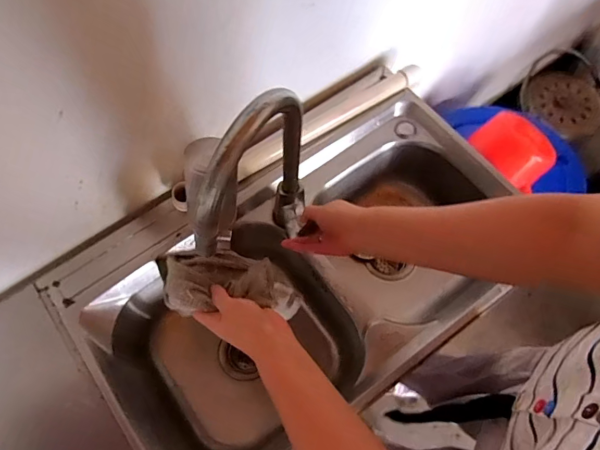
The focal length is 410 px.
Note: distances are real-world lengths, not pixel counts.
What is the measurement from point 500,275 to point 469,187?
46.1cm

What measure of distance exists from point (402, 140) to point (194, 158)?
50.4cm

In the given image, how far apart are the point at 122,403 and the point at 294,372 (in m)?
0.36

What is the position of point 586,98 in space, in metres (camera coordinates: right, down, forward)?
(1.023, -0.447, 1.593)

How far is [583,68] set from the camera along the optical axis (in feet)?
5.24

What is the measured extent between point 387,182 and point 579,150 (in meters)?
1.02

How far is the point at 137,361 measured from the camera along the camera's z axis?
2.157 feet

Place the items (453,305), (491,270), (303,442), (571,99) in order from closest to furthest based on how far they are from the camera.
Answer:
(303,442) → (491,270) → (453,305) → (571,99)

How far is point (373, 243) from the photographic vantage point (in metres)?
0.49

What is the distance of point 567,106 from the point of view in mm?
1563

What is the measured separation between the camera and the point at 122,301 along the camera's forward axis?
62.4cm

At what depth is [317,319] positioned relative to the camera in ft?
2.52

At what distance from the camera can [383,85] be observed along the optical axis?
2.643 feet

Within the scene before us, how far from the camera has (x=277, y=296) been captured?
1.701 ft

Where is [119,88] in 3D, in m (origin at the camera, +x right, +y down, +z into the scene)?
(-0.293, -0.218, 0.654)

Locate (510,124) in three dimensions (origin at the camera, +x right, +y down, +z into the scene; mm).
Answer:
(498, -236, 1041)

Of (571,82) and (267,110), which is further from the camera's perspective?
(571,82)

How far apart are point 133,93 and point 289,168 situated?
31.0cm

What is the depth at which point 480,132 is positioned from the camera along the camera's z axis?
3.487ft

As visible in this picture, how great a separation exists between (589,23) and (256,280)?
199.2cm

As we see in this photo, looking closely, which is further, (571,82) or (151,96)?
(571,82)

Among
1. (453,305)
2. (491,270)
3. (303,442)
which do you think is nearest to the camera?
(303,442)

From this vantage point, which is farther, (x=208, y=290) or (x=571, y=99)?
(x=571, y=99)
